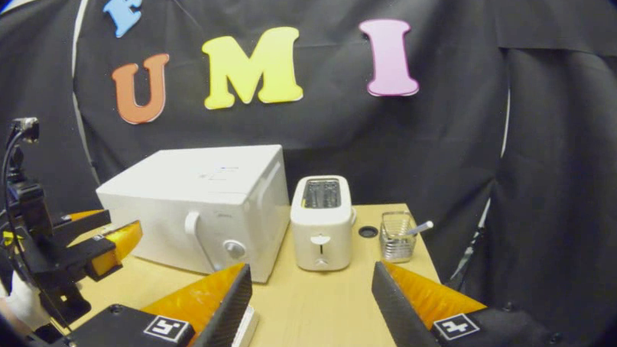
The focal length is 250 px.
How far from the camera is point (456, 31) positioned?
1.876ft

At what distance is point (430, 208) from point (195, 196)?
0.816 meters

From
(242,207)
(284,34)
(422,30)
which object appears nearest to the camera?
(242,207)

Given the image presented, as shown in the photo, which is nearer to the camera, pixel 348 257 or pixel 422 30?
pixel 348 257

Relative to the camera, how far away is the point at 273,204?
540 millimetres

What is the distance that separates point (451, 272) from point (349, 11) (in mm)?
1366

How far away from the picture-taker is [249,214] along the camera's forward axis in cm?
40.5

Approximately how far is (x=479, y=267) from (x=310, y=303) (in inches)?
34.96

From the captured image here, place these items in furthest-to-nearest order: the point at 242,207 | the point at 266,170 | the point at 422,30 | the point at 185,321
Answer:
1. the point at 422,30
2. the point at 266,170
3. the point at 242,207
4. the point at 185,321

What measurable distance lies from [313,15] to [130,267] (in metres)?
1.043

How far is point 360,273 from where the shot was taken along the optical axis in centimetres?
49.5

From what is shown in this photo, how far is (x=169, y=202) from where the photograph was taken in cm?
39.7

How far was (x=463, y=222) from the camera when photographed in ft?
2.818

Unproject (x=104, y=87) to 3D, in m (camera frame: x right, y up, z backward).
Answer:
(-0.932, 0.448, -0.754)

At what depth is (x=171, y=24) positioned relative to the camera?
0.634m

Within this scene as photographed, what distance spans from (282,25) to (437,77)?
0.552m

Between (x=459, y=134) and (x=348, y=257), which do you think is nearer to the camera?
(x=348, y=257)

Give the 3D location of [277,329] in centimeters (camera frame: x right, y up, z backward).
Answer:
(-5.6, -32.7, -36.2)

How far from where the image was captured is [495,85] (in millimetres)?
609

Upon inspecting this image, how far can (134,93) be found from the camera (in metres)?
0.762

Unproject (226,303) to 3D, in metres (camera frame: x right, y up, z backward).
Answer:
(-0.038, -0.071, -0.096)

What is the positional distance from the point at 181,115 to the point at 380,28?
2.530ft

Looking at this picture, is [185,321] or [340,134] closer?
[185,321]
